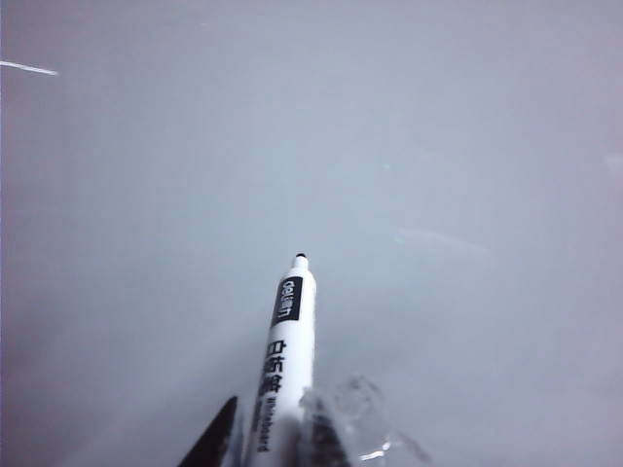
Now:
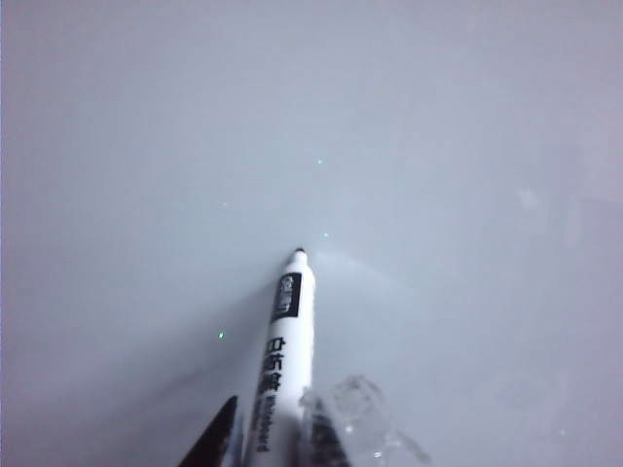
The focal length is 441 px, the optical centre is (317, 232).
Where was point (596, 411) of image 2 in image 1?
[598, 446]
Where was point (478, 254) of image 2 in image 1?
[488, 320]
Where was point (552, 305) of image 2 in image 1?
[553, 361]
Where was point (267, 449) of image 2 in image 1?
on the gripper
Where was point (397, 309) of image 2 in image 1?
[429, 365]
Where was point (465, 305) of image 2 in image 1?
[483, 362]
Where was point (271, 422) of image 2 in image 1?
on the gripper
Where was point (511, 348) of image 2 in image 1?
[524, 396]
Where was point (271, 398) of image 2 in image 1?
on the gripper
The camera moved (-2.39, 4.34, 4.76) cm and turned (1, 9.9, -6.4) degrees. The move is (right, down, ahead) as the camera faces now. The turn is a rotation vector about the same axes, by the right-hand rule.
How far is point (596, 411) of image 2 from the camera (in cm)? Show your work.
Match in image 1: (598, 446)
Lens distortion: small
Without the rotation = (598, 446) rotated by (-1, -9.9, 6.4) degrees = (479, 461)
Disparity in x = 479 - 596 = -117 px
Pixels from centre = 479 - 317 = 162 px
Depth = (focal length * move right - pixels from centre * move ahead) / disparity = (441 * (-2.39) - 162 * 4.76) / (-117) = (-1053.99 - 771.12) / (-117) = -1825.11 / (-117) = 15.6 cm
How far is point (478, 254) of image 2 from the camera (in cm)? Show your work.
Match in image 1: (488, 320)
Lens distortion: small
Without the rotation = (488, 320) rotated by (-1, -9.9, 6.4) degrees = (395, 337)
Disparity in x = 395 - 478 = -83 px
Pixels from centre = 395 - 317 = 78 px
Depth = (focal length * move right - pixels from centre * move ahead) / disparity = (441 * (-2.39) - 78 * 4.76) / (-83) = (-1053.99 - 371.28) / (-83) = -1425.27 / (-83) = 17.2 cm
